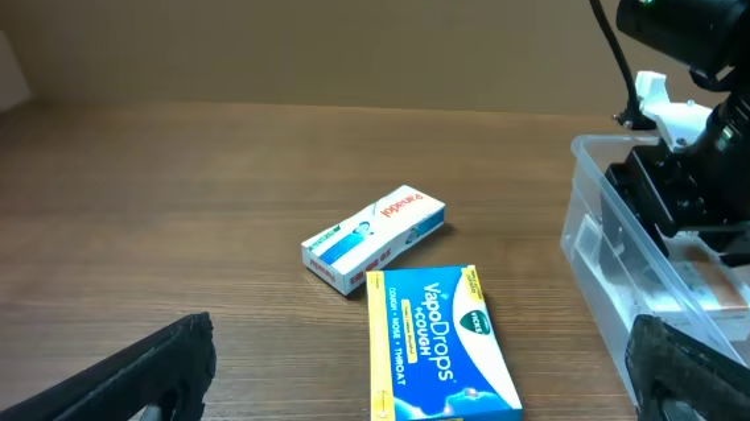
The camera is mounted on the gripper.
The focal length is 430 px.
* **the white carton at (359, 244) real width:** 4.6cm
* **the blue cough-lozenge box at (439, 370) depth:** 24.1cm
* **direct distance the white carton at (359, 244)–the blue cough-lozenge box at (439, 370):** 12.0cm
* **camera depth of the white carton at (359, 244):** 32.8cm
